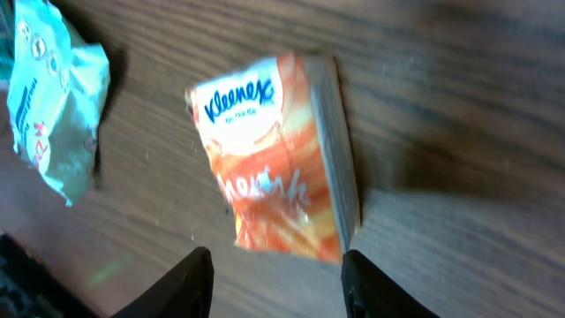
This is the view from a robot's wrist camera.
### Quick one, camera's view: which side of the snack pouch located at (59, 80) is farther from the gripper, right or left?
left

### Would the centre of the photo get closer to the snack pouch if the snack pouch were nudged slightly leftward?
no

### With +z pointing forward from the camera, does the packet located at (266, 110) have the lesser z coordinate compared with the snack pouch?
yes

### Would a stick that only spans the distance from the camera to the snack pouch be long enough to touch the packet located at (266, 110) from the camera?
yes

